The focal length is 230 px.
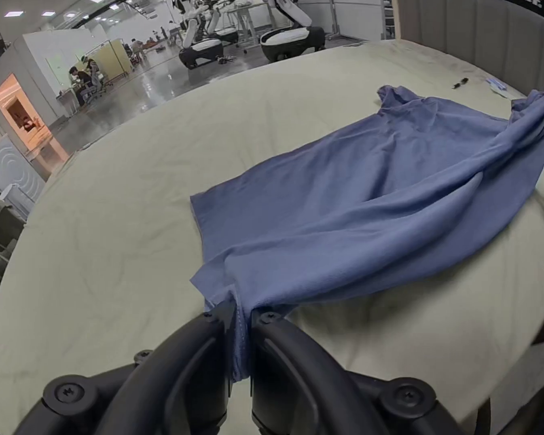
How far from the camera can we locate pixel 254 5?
244.5cm

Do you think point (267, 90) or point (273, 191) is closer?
point (273, 191)

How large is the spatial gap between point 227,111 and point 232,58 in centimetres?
307.1

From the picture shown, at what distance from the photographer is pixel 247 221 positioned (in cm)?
32.2

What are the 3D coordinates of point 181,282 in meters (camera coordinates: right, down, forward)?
(-0.124, 0.093, 0.296)

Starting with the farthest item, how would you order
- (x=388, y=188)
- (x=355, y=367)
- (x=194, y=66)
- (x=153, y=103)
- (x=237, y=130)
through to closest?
(x=194, y=66) → (x=153, y=103) → (x=237, y=130) → (x=388, y=188) → (x=355, y=367)

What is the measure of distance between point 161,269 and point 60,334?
254mm

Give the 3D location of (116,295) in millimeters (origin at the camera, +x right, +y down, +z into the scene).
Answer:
(-241, 129, 295)

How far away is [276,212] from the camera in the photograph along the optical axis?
325 mm

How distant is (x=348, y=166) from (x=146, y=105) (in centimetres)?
318.3

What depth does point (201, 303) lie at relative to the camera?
10.74 inches

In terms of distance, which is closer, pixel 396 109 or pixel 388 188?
pixel 388 188

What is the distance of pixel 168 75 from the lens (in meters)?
3.40

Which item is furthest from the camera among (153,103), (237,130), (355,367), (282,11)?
(153,103)

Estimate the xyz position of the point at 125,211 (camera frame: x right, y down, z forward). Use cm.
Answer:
(-30.9, -1.0, 41.9)

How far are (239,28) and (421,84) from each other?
4.87 metres

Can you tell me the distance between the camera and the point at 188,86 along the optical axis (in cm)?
252.2

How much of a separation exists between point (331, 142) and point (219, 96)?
1.675 ft

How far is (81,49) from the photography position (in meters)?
3.96

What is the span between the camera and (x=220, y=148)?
0.49m

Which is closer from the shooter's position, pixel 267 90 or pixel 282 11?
pixel 267 90

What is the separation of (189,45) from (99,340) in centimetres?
400.2

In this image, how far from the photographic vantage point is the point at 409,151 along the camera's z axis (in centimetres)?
34.3
